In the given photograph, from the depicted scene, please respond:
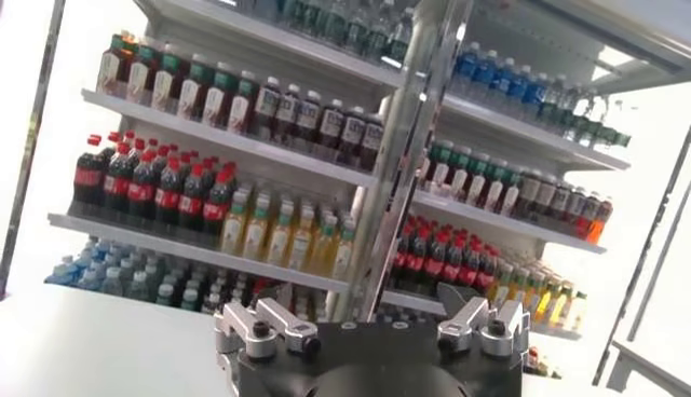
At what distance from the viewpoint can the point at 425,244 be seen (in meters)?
1.241

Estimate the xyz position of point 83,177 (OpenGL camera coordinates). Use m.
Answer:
(-0.740, 0.076, -0.998)

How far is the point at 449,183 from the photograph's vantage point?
4.150 ft

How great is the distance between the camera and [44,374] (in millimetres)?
374

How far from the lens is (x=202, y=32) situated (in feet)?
4.225

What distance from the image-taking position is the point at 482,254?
1.297m

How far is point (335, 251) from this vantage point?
46.13 inches

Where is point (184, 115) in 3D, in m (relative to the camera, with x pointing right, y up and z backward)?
(-0.482, 0.264, -1.058)

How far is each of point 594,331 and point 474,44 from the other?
1.538 meters

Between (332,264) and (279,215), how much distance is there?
0.238m

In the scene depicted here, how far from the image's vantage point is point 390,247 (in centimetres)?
105.5

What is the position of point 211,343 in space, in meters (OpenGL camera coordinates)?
(-0.195, -0.201, -0.513)

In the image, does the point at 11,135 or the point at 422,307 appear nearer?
the point at 422,307

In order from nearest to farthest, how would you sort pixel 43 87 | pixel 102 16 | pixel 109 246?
pixel 43 87 < pixel 109 246 < pixel 102 16

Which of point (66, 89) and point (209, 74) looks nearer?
point (209, 74)

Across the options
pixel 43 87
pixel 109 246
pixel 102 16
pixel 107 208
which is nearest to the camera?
pixel 43 87

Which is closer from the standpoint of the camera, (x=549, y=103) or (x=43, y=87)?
(x=43, y=87)

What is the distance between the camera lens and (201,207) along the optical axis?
1.076m

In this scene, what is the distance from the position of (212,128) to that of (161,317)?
0.649 m

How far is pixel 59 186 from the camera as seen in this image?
56.06 inches

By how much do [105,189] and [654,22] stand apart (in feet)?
5.997

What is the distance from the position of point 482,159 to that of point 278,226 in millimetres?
750

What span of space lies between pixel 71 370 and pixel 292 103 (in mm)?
877
